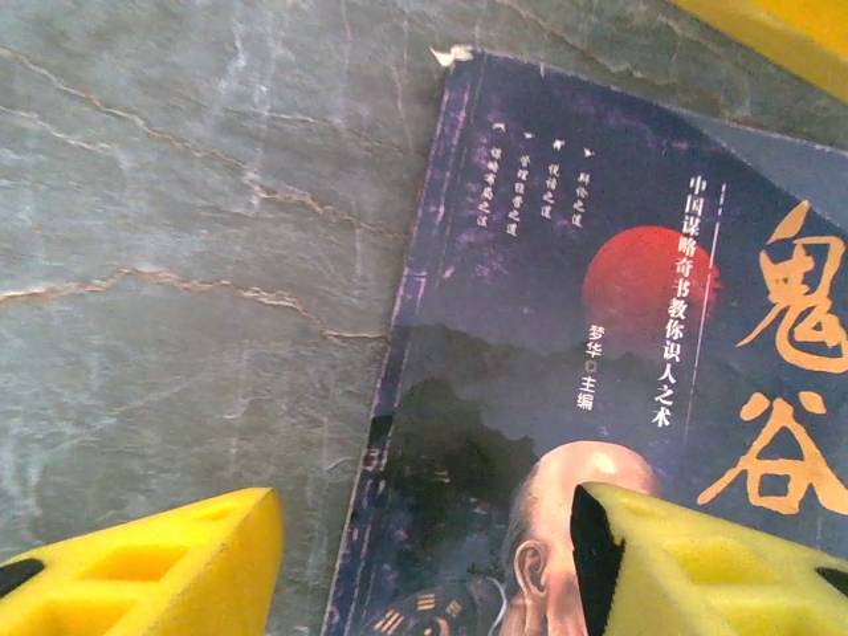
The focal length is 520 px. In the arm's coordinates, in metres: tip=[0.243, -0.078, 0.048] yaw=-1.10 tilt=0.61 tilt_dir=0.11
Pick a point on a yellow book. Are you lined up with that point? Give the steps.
Yellow book: pixel (802, 36)
Spot straight below the gripper: (397, 484)
Offset right in the picture: about 0.125 m
Offset up in the picture: about 0.127 m
Picture right, in the arm's axes = (cos(yaw), sin(yaw)) = (cos(-1.10), sin(-1.10)) = (0.454, -0.891)
Picture up, in the arm's axes = (-sin(yaw), cos(yaw)) = (0.891, 0.454)
Move = offset right * picture right + offset up * picture up = 0.125 * (0.454, -0.891) + 0.127 * (0.891, 0.454) = (0.170, -0.054) m
New position = tip + move = (0.243, -0.078) + (0.170, -0.054) = (0.413, -0.132) m
Length of the move = sqrt(0.170^2 + (-0.054)^2) = 0.178 m
Lined up (within 0.02 m)? 0.178 >= 0.02, so no
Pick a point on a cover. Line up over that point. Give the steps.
Cover: pixel (623, 308)
Spot straight below the gripper: (397, 484)
Offset right in the picture: about 0.057 m
Offset up in the picture: about 0.042 m
Picture right, in the arm's axes = (cos(yaw), sin(yaw)) = (cos(-1.10), sin(-1.10)) = (0.454, -0.891)
Picture up, in the arm's axes = (-sin(yaw), cos(yaw)) = (0.891, 0.454)
Move = offset right * picture right + offset up * picture up = 0.057 * (0.454, -0.891) + 0.042 * (0.891, 0.454) = (0.063, -0.032) m
New position = tip + move = (0.243, -0.078) + (0.063, -0.032) = (0.306, -0.110) m
Length of the move = sqrt(0.063^2 + (-0.032)^2) = 0.071 m
Lined up to begin with (within 0.02 m)? 0.071 >= 0.02, so no
